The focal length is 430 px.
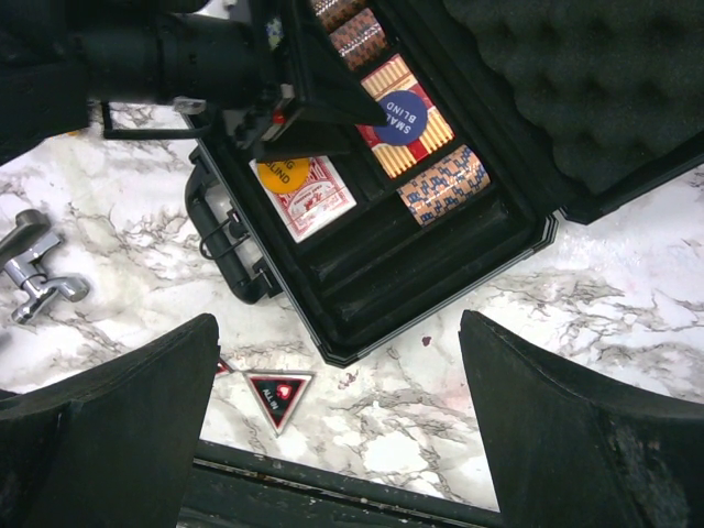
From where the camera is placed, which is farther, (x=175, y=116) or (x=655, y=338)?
(x=175, y=116)

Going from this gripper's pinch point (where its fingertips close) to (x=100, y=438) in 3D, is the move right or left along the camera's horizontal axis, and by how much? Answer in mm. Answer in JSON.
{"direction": "left", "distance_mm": 42}

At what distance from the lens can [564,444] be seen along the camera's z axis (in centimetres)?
7.5

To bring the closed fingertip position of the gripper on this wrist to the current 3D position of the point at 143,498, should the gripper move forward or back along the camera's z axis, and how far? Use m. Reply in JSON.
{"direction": "back", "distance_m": 0.054}

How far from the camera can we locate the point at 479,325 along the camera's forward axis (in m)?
0.126

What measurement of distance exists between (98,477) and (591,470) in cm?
8.6

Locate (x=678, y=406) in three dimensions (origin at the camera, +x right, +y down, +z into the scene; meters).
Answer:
(0.052, 0.022, 0.068)

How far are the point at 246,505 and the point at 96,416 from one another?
413 millimetres

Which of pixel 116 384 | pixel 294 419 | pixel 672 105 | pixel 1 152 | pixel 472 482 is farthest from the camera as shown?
pixel 294 419

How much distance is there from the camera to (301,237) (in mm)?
391

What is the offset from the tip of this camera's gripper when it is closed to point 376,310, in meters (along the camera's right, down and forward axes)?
(0.025, 0.020, 0.240)

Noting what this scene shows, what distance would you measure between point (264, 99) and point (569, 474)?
0.848 ft

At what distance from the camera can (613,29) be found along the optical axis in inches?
10.24

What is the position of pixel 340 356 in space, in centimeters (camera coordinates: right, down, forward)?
(-1.2, 7.5, 35.8)

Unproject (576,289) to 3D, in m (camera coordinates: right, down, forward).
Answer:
(0.191, 0.020, 0.370)

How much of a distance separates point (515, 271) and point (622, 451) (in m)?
0.339

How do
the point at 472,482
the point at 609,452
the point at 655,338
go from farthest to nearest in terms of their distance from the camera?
the point at 472,482 > the point at 655,338 > the point at 609,452

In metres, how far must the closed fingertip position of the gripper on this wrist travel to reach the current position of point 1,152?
0.188

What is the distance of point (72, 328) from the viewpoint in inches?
18.47

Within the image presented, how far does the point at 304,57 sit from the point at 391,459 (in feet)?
1.123

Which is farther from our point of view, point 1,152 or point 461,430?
point 461,430

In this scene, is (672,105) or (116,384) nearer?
(116,384)

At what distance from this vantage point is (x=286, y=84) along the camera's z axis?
0.872 feet

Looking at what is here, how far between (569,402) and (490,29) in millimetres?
327

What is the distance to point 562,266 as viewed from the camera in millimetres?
372

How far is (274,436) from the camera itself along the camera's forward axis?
0.422 meters

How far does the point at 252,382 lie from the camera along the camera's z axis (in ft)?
1.377
